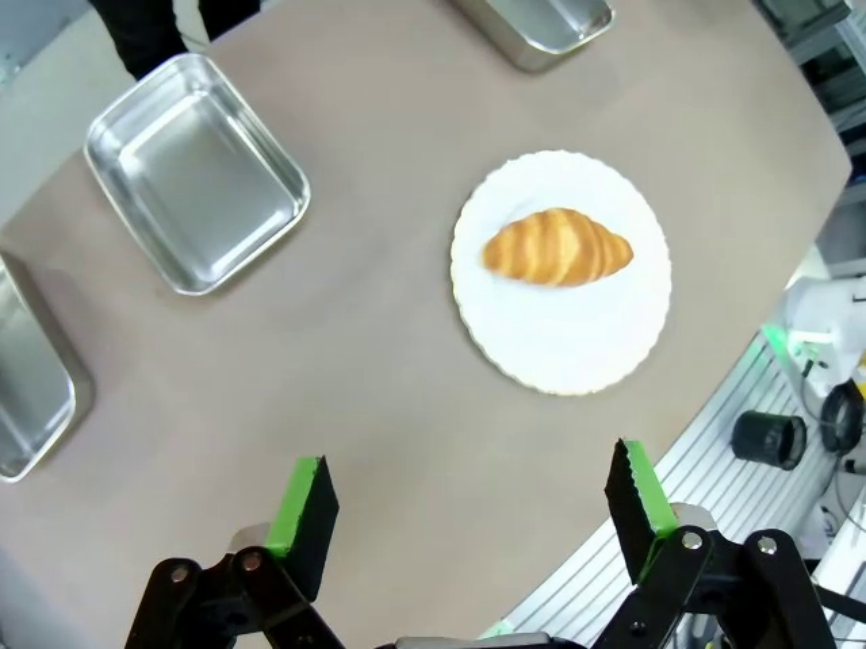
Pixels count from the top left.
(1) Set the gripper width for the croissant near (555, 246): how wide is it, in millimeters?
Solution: 66
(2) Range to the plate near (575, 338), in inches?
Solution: 17.1
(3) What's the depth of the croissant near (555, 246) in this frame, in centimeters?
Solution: 38.8
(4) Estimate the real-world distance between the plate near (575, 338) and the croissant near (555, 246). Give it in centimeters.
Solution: 9.4
